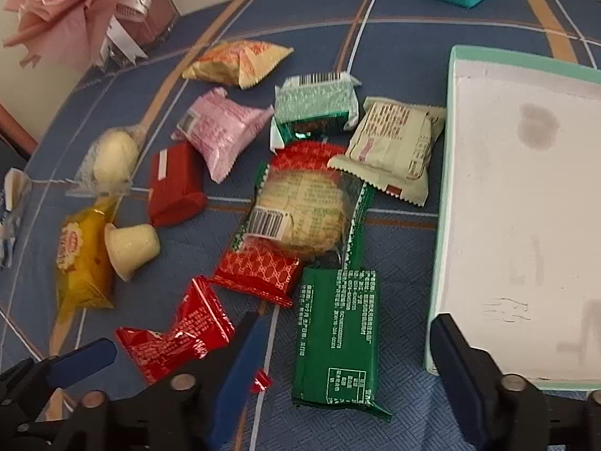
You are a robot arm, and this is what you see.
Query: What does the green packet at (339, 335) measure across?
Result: around 0.040m
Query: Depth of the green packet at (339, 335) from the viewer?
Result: around 0.153m
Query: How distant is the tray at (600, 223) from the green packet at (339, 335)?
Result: around 0.177m
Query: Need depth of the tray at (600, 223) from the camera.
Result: around 0.165m
